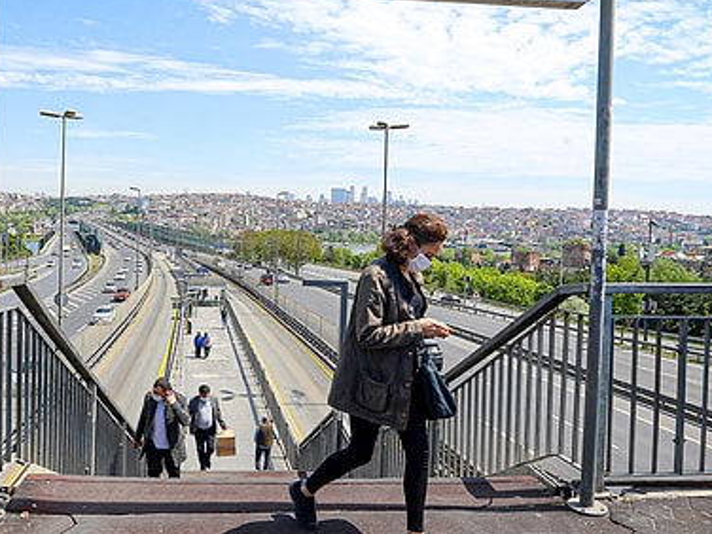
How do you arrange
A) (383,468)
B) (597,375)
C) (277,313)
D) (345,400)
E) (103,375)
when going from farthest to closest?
(277,313) → (103,375) → (383,468) → (597,375) → (345,400)

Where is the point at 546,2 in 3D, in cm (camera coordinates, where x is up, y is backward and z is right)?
(150, -401, 107)

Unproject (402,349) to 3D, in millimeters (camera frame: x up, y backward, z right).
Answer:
(-397, -3422, 213)

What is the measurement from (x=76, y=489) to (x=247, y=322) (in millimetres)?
56044

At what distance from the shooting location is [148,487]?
4.16 metres

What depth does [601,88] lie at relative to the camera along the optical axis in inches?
159

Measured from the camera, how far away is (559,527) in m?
3.96

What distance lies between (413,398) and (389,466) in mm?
5515

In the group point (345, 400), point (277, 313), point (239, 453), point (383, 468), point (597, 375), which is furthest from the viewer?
point (277, 313)

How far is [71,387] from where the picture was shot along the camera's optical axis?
576 cm

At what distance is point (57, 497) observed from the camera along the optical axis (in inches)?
152

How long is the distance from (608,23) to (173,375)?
33938 mm

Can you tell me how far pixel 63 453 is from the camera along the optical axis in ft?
17.9

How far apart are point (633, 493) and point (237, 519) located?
7.90 ft

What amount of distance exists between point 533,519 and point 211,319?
61139mm

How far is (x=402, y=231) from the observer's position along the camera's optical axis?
3.52 m

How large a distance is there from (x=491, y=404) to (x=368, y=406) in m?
2.56

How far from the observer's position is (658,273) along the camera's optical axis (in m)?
50.3

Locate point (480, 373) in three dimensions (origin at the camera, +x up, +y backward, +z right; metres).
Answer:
(-0.88, -5.96, 1.01)

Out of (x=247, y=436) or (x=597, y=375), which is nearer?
(x=597, y=375)

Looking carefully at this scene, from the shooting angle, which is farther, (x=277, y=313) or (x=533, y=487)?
(x=277, y=313)

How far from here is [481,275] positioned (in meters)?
82.2

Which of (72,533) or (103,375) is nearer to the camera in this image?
(72,533)
